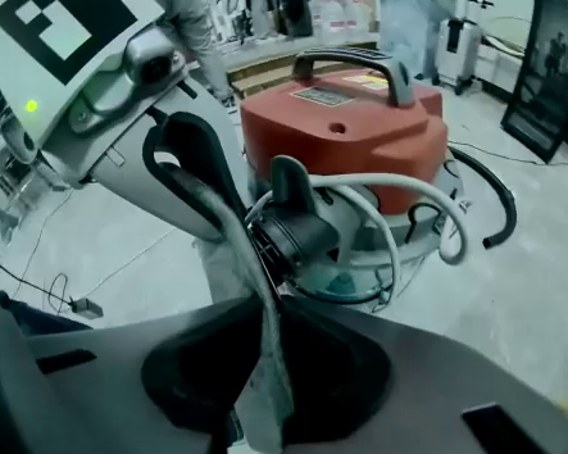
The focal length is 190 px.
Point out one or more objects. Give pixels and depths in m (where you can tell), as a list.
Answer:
- black upright panel [557,39]
- inlet [300,237]: 0.133 m
- white hose [423,189]
- bag [262,378]

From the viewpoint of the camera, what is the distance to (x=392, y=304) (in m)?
0.44

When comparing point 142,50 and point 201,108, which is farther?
point 201,108

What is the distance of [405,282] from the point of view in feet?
1.50

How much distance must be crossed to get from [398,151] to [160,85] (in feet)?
0.55

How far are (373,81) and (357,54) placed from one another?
0.07 meters

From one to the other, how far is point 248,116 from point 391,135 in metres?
0.13

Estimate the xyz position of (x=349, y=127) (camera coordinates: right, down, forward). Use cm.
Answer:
(4.8, -7.0, 12.3)

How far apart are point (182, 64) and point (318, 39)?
102.53 inches

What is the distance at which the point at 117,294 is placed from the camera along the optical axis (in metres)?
0.56

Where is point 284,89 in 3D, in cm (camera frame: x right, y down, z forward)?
(0.2, -15.4, 18.3)

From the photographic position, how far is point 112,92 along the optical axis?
64 mm

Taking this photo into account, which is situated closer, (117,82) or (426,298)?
(117,82)

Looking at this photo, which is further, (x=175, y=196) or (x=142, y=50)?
(x=175, y=196)

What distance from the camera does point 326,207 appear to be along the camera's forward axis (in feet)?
0.44

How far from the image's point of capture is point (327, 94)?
0.16 m

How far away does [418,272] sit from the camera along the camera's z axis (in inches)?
18.26

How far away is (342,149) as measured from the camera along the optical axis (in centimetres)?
12.1
